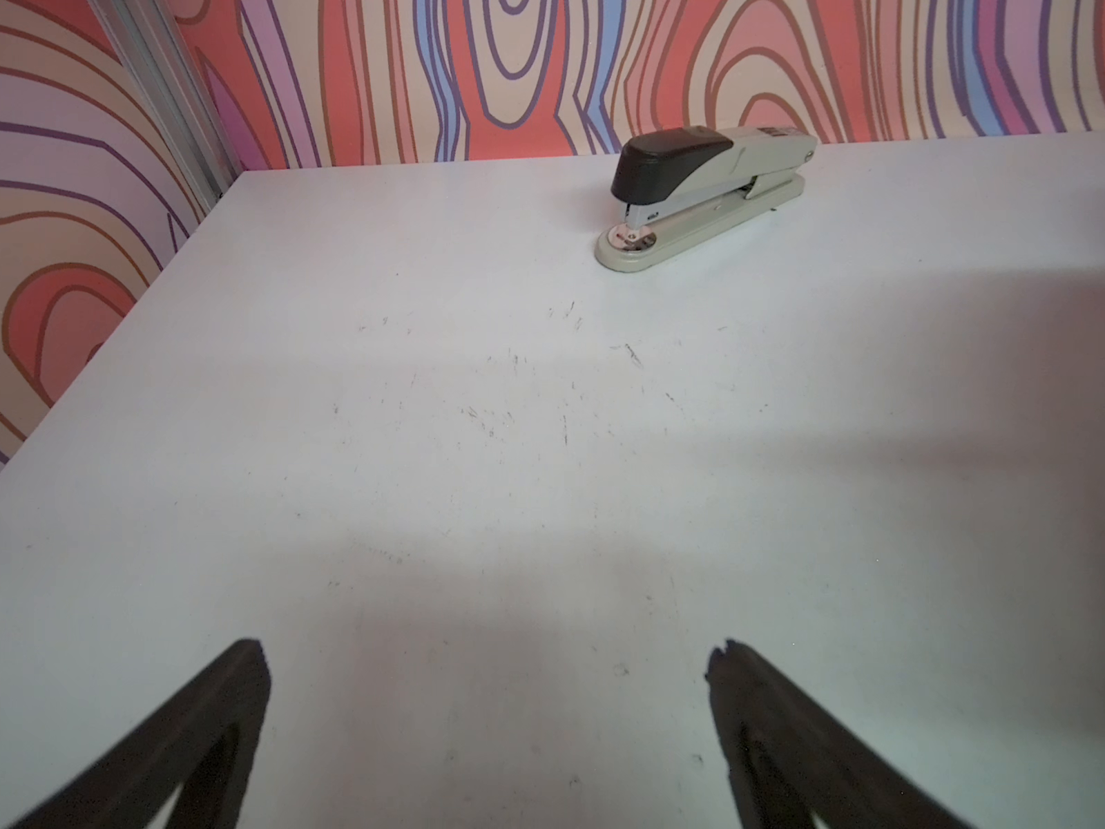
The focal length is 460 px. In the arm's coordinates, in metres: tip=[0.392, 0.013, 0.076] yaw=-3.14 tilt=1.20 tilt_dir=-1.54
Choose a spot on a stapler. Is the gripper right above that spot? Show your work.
Stapler: pixel (696, 179)
Where the gripper would land: (507, 733)
Error right in the picture ≈ 0.111 m
Error up in the picture ≈ 0.225 m
Picture right, in the arm's axes = (cos(yaw), sin(yaw)) = (cos(-3.14), sin(-3.14)) = (-1.000, -0.002)
Picture up, in the arm's axes = (-sin(yaw), cos(yaw)) = (0.002, -1.000)
Move = error right × picture right + error up × picture up = 0.111 × (-1.000, -0.002) + 0.225 × (0.002, -1.000) = (-0.111, -0.225) m
New position = tip + move = (0.392, 0.013) + (-0.111, -0.225) = (0.281, -0.212) m
Length of the move = √((-0.111)² + (-0.225)²) = 0.251 m
Lined up (within 0.02 m)? 0.251 ≥ 0.02, so no
